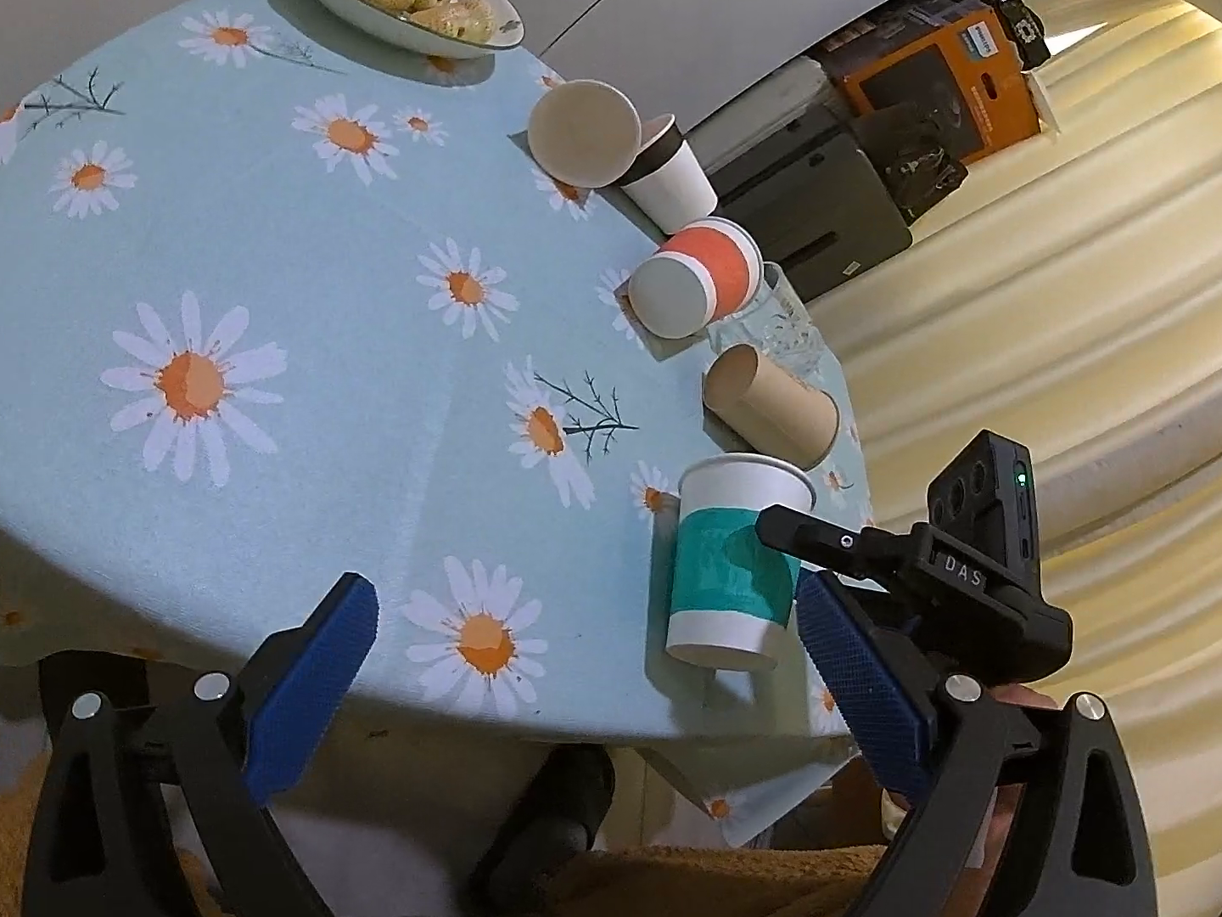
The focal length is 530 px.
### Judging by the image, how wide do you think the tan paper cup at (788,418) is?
Best guess: 5.4 cm.

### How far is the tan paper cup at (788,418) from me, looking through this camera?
I'd estimate 33.2 cm.

